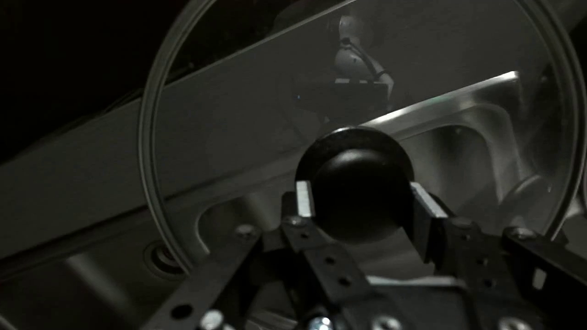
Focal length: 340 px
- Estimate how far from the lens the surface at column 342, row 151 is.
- About 0.159 metres
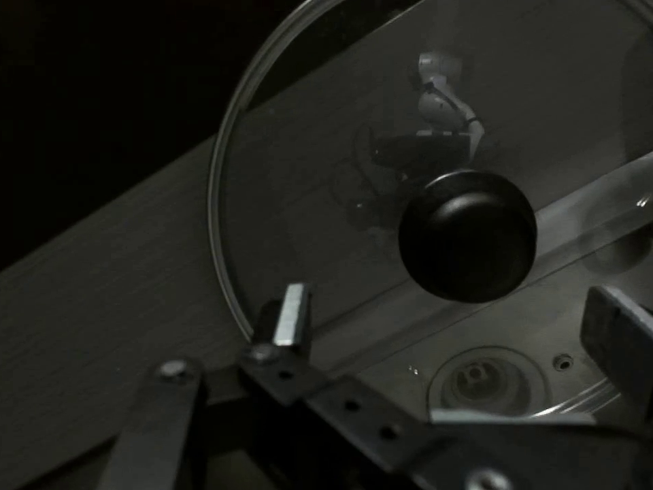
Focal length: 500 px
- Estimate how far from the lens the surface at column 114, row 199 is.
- About 0.280 metres
